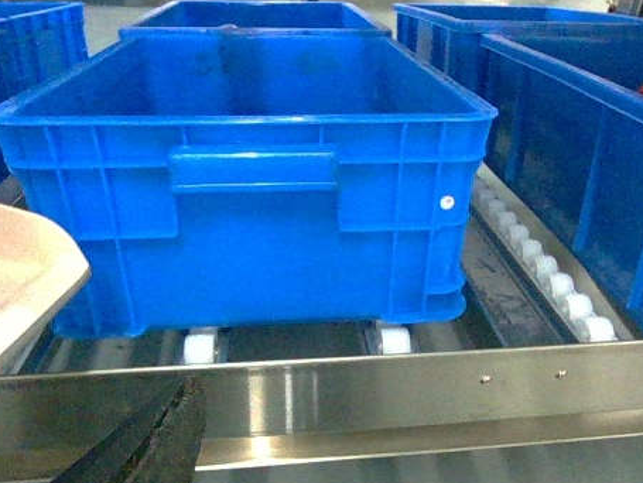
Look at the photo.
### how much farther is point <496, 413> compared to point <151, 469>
33.1 cm

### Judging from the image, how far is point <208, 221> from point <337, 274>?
9.7 cm

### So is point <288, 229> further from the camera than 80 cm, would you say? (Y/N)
N

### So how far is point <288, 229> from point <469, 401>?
18.2 cm

